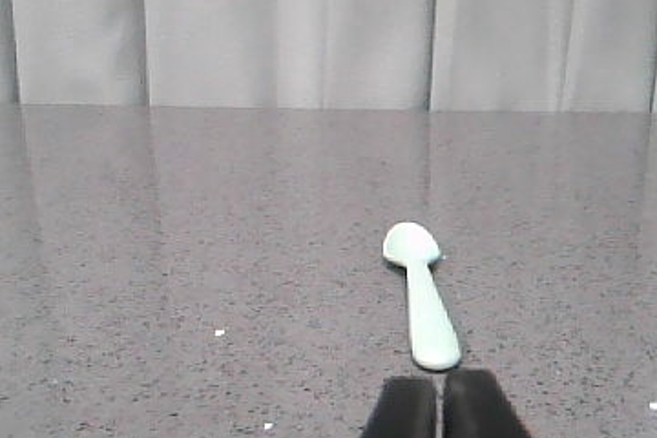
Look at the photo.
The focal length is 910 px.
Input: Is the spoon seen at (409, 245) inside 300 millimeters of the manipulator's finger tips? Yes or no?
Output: no
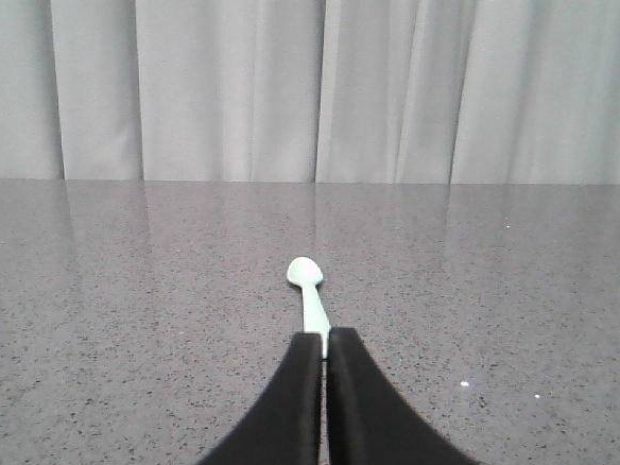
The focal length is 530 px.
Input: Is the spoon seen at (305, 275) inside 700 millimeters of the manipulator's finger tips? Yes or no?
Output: yes
